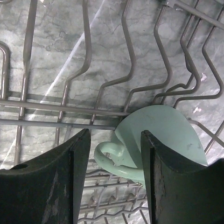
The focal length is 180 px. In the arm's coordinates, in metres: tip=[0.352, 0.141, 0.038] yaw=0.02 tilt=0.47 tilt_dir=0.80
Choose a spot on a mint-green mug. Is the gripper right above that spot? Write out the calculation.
Mint-green mug: pixel (167, 133)
Spot straight below the gripper: (117, 128)
Gap right in the picture ~ 0.034 m
Gap up in the picture ~ 0.003 m
Picture right, in the arm's axes = (cos(yaw), sin(yaw)) = (cos(0.02), sin(0.02)) = (1.000, 0.020)
Picture up, in the arm's axes = (-sin(yaw), cos(yaw)) = (-0.020, 1.000)
Move = gap right * picture right + gap up * picture up = 0.034 * (1.000, 0.020) + 0.003 * (-0.020, 1.000) = (0.034, 0.004) m
New position = tip + move = (0.352, 0.141) + (0.034, 0.004) = (0.386, 0.145) m
Distance to move = sqrt(0.034**2 + 0.004**2) = 0.034 m
Lined up (within 0.02 m)? 0.034 >= 0.02, so no
